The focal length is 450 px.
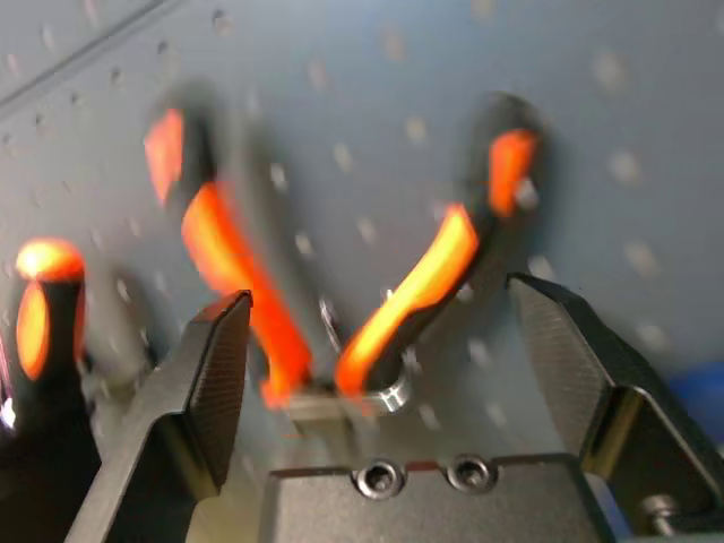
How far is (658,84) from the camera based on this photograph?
127mm

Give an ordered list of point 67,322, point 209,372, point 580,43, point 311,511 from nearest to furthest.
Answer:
point 311,511, point 209,372, point 580,43, point 67,322

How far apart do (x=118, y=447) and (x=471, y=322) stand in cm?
12.3

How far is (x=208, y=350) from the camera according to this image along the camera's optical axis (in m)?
0.09

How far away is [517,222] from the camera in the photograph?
151mm

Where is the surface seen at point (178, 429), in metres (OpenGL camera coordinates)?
(-0.032, -0.028, -0.079)

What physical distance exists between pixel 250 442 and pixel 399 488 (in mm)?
170

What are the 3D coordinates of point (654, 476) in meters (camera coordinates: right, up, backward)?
(0.051, -0.035, -0.076)

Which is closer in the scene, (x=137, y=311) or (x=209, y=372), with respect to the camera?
(x=209, y=372)

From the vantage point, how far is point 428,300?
0.15m

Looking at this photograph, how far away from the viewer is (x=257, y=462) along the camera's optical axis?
21.7 centimetres

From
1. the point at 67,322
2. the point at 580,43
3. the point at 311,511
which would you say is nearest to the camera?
the point at 311,511

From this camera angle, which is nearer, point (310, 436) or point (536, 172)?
point (536, 172)

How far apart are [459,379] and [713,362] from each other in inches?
3.19

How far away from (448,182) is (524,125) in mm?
30

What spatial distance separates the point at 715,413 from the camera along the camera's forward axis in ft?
0.47

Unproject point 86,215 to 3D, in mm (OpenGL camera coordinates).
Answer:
(-134, 27, -220)

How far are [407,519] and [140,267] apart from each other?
0.19 m

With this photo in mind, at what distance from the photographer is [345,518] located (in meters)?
0.06

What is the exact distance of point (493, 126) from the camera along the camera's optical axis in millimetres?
144

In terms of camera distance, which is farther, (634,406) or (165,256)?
(165,256)

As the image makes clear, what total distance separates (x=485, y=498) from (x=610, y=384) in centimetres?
3.5

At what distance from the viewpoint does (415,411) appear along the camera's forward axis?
181 millimetres
